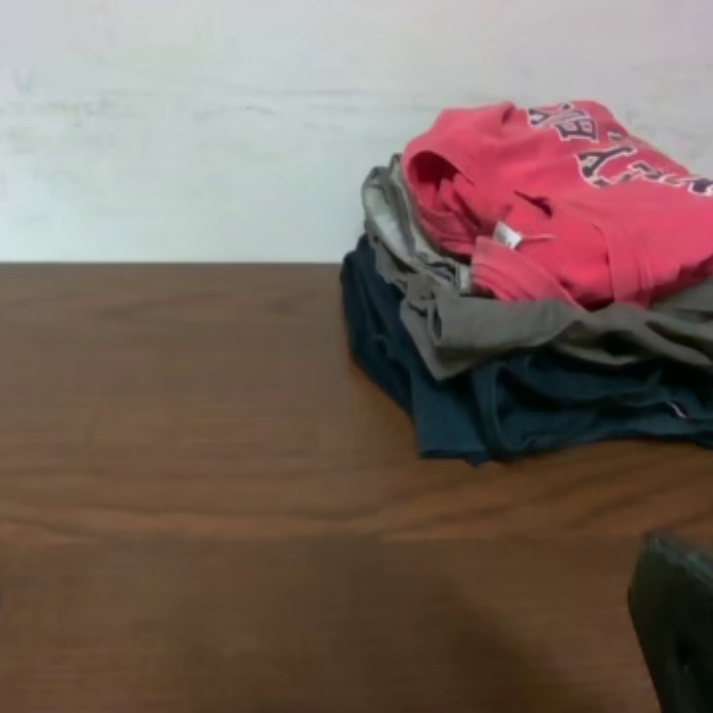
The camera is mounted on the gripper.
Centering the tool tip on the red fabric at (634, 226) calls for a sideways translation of 17.2 cm to the right.
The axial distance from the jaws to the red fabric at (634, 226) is 26.8 cm.
